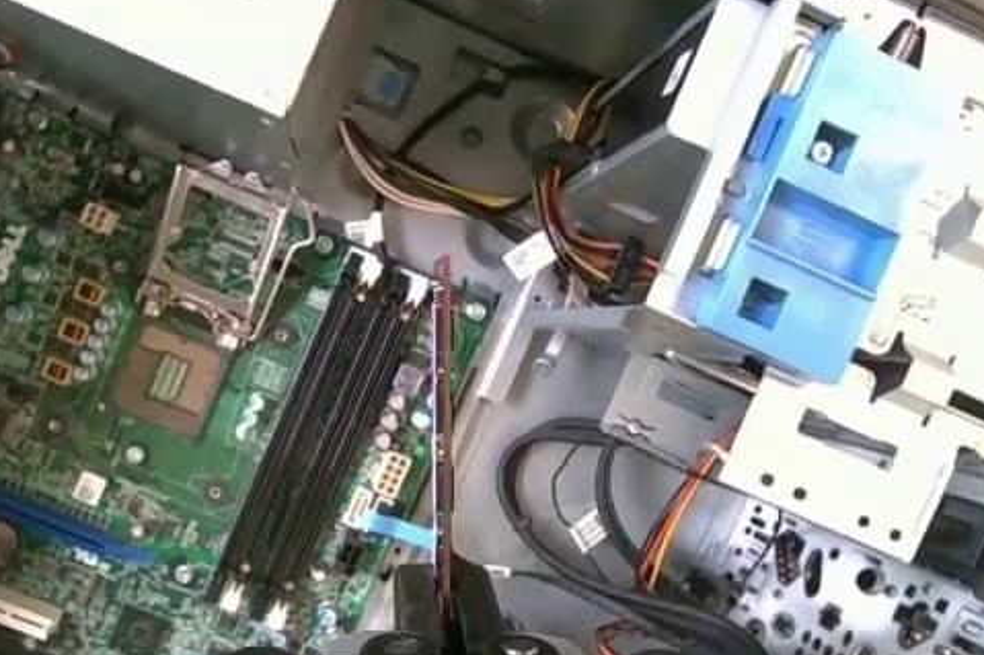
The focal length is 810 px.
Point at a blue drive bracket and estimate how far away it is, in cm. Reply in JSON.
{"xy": [833, 167], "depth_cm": 20.9}
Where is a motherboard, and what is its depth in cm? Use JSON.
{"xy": [122, 465], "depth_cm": 35.3}
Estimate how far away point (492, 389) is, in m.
0.36
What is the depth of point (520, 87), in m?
0.36
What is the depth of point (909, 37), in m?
0.20
